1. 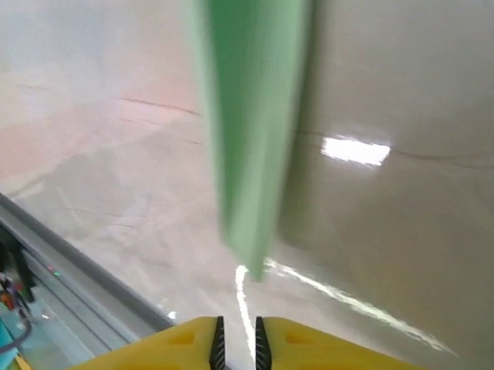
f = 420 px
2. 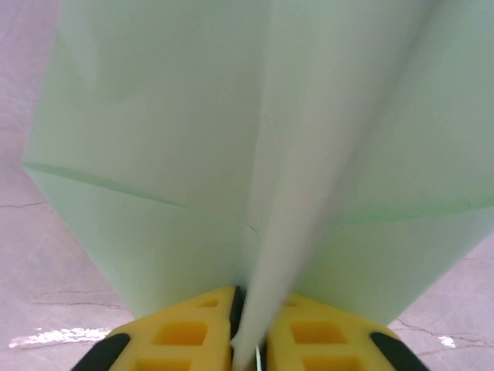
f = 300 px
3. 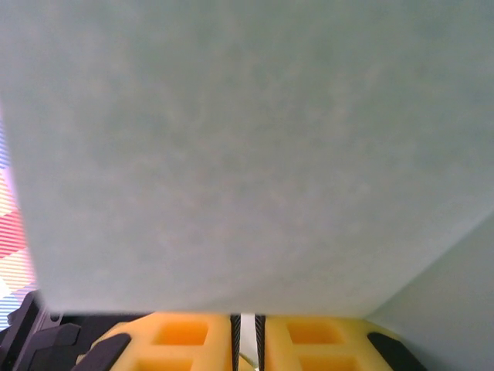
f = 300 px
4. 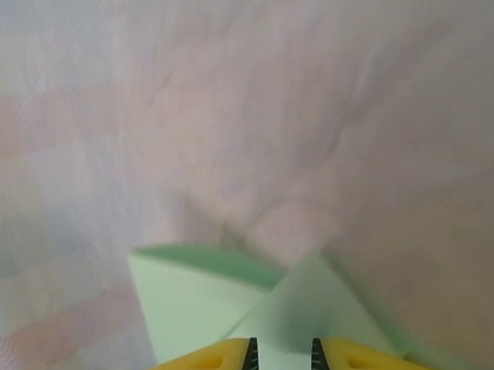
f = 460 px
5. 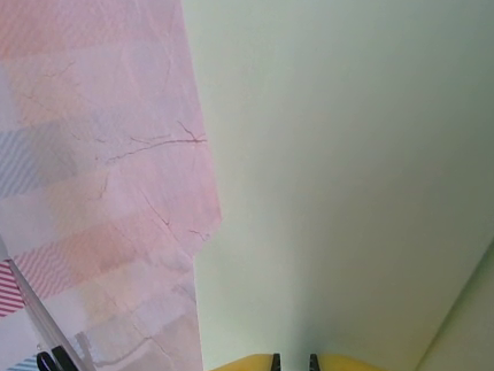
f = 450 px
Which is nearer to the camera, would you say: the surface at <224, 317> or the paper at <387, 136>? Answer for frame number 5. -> the paper at <387, 136>
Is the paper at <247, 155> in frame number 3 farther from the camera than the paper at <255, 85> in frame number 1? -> no
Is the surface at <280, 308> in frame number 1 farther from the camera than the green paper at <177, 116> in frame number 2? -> yes
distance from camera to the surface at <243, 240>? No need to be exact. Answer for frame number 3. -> 5 cm
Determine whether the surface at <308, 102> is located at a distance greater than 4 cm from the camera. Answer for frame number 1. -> yes
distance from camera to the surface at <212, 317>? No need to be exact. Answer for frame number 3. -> 7 cm
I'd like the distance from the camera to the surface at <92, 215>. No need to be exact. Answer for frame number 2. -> 8 cm
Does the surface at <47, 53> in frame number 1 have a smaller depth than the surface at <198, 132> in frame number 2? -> no
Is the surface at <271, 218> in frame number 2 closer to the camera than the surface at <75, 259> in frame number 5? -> yes
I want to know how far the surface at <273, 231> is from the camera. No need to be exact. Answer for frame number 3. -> 5 cm
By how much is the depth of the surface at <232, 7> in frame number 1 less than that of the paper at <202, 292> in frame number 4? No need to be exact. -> 4 cm
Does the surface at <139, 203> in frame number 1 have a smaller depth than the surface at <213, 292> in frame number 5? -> no
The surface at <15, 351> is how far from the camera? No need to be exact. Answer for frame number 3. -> 12 cm
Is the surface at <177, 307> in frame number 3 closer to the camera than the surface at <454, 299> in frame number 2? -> yes
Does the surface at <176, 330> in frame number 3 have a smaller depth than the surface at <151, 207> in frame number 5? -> yes
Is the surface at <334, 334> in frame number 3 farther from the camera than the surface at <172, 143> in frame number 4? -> no
